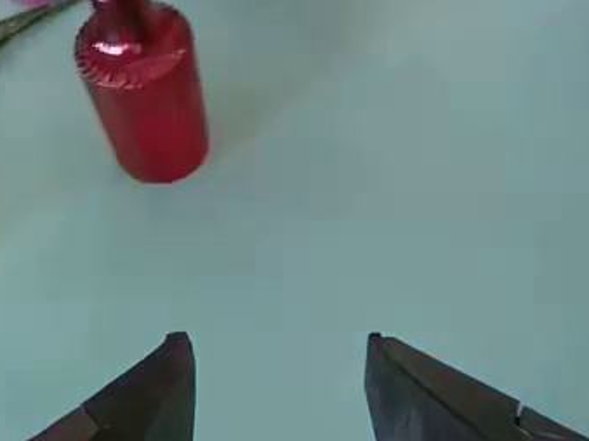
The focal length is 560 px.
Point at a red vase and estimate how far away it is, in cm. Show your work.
Pixel: (141, 91)
Endpoints: (89, 92), (193, 47)
Apparent size = sqrt((193 - 89)^2 + (92 - 47)^2) = 113 px
Real size ≈ 5.5 cm
Distance = focal length * real size / apparent size = 560 * 5.5 / 113 = 27.3 cm
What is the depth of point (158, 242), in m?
0.320
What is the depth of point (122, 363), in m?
0.291
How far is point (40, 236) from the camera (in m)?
0.325
